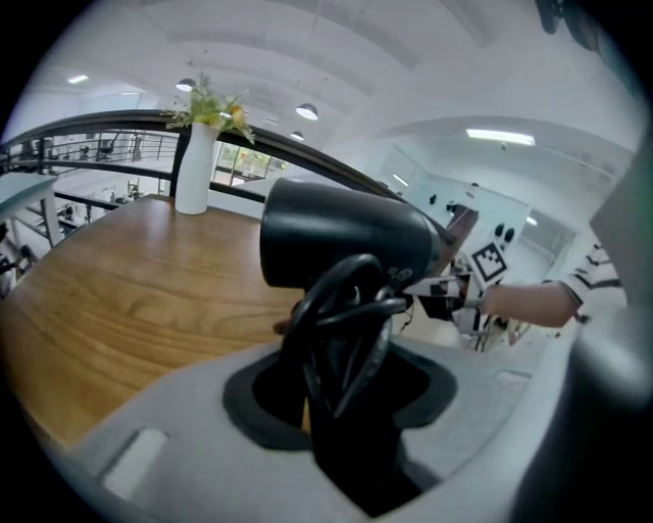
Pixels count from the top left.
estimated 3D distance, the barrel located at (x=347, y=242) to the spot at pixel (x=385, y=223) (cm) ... 3
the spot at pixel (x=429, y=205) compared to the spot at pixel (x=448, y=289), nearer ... spot at pixel (x=448, y=289)
